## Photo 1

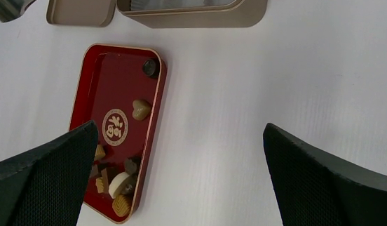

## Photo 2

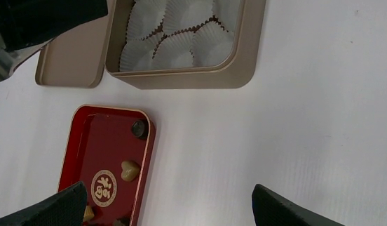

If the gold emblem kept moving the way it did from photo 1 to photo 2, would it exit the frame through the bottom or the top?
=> the bottom
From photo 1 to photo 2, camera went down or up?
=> up
